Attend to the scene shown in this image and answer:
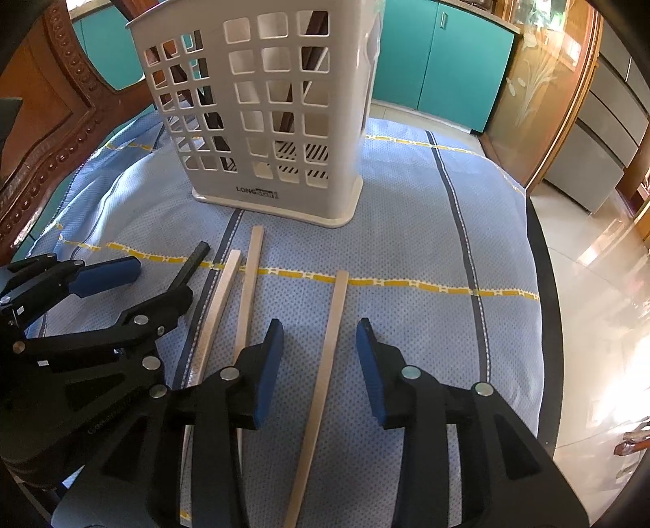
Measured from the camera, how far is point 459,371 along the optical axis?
0.109m

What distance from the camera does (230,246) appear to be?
0.158 m

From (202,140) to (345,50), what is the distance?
4.31 inches

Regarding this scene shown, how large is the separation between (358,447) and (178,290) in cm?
12.3

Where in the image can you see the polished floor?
(601, 284)

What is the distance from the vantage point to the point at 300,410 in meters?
0.105

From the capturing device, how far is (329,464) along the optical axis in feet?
0.290

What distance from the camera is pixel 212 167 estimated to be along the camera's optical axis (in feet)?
0.508

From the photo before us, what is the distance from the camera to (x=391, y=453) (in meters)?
0.089

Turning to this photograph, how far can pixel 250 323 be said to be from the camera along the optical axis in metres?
0.130

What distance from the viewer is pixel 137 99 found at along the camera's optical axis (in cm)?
17.1

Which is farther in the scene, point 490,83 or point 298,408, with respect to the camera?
point 490,83

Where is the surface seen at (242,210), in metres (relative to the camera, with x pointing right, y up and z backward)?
(-0.058, 0.040, -0.176)

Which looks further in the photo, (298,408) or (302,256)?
(302,256)

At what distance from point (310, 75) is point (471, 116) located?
1.514m

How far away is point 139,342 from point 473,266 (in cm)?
18.9

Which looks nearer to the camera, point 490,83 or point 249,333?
point 249,333

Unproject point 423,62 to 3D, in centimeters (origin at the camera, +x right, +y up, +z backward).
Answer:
(53.5, 106.3, -91.1)
